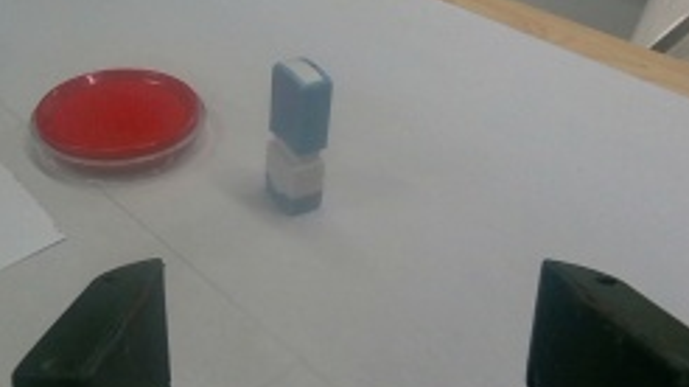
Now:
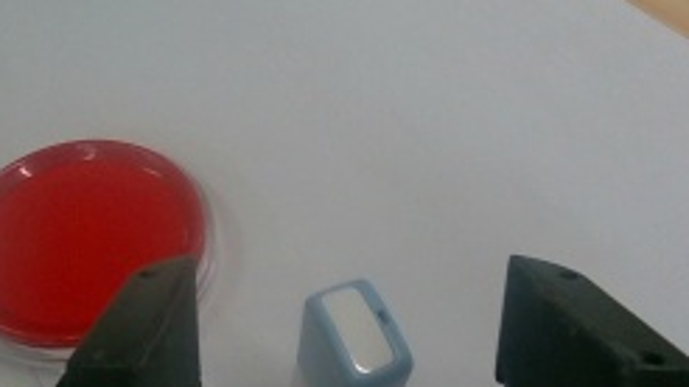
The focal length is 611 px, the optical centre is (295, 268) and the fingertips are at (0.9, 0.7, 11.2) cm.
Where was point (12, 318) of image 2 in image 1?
[84, 149]
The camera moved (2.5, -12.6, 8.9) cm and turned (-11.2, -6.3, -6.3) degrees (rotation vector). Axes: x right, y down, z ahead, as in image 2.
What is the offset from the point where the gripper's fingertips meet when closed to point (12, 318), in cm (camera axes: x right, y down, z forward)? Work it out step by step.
Same point in image 1: (84, 149)
Lens distortion: small
Corrected for the turn = (84, 149) rotated by (11.2, 6.3, 6.3) degrees = (167, 4)
Shift in y = 4 - 318 = -314 px
Pixels from centre = 4 - 268 = -264 px
Depth = (focal length * move down - pixels from centre * move ahead) / shift = (611 * (-12.6) - (-264) * 8.9) / (-314) = (-7698.6 - (-2349.6)) / (-314) = -5349 / (-314) = 17.0 cm
Right of the camera = (x - centre x) * depth / focal length = (12 - 295) * 17.0 / 611 = -7.9 cm
Down from the camera = (y - centre y) * depth / focal length = (318 - 268) * 17.0 / 611 = 1.4 cm
Offset = (right, down, depth) - fingertips = (-7.9, 1.4, 17.0) - (0.9, 0.7, 11.2) = (-8.8, 0.7, 5.8) cm
Between the fingers? no
